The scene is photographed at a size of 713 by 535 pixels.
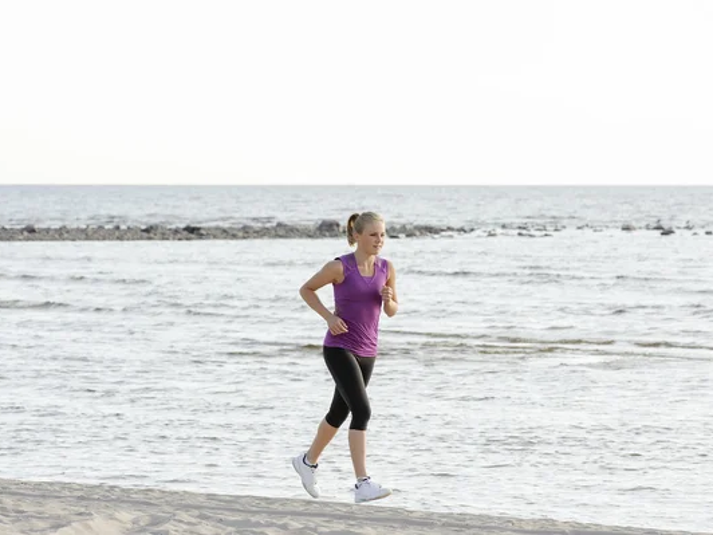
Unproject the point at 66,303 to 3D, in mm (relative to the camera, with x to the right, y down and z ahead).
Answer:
(-6013, 750, 47672)

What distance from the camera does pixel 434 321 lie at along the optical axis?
4170 cm

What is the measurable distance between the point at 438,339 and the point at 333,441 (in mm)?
16336

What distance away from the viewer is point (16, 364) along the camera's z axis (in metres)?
28.8

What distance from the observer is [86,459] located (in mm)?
17863

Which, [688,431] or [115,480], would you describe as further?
[688,431]

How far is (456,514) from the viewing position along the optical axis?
548 inches

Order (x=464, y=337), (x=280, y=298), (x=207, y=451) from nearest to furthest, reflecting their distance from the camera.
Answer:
(x=207, y=451) → (x=464, y=337) → (x=280, y=298)

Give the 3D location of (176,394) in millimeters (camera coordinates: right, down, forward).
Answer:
(-1890, 1335, 24132)

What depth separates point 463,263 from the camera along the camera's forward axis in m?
74.7

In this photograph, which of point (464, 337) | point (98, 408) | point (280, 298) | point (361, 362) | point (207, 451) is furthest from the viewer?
point (280, 298)

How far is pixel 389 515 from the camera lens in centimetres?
1367

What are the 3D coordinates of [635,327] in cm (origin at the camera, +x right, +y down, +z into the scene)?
(478, 103, 3943)

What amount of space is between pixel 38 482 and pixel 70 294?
37158 millimetres

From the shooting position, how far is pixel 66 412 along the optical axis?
2189cm

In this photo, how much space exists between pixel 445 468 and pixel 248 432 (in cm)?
317

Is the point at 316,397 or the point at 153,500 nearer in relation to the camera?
the point at 153,500

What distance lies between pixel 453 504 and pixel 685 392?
10373mm

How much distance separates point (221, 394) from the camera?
79.6ft

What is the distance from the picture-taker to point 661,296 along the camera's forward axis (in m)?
51.2

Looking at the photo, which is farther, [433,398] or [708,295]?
[708,295]

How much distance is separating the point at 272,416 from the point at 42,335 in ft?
48.6

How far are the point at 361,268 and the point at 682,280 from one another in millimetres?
46195
